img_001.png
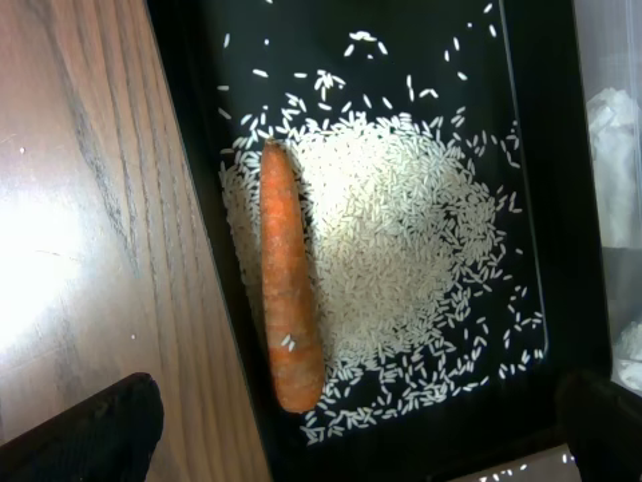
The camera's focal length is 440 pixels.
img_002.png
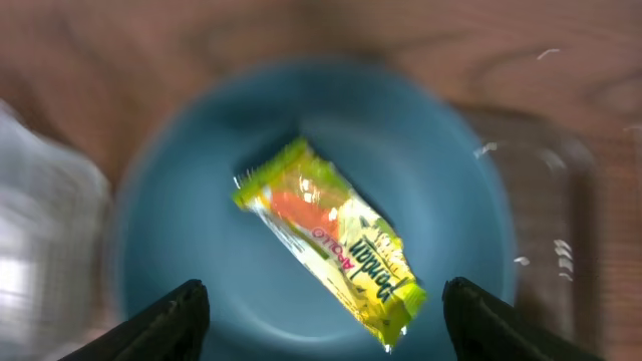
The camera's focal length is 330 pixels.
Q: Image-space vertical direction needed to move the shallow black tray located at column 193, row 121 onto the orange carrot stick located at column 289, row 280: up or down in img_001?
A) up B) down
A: B)
